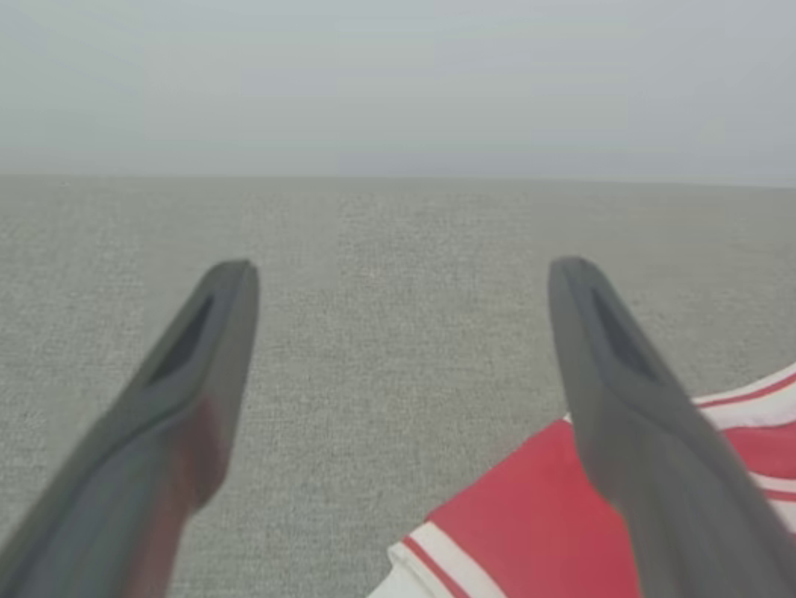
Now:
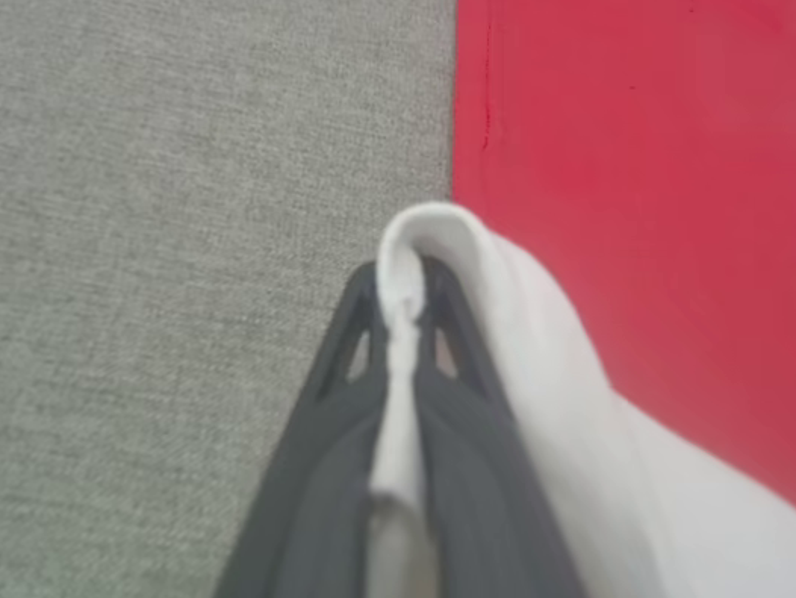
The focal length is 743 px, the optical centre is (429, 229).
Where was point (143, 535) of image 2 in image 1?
out of view
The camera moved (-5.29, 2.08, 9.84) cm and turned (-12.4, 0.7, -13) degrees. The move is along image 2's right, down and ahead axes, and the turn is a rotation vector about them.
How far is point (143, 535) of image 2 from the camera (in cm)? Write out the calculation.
Match in image 1: out of view, so can't triangulate
Estimated depth ≈ 11.4 cm
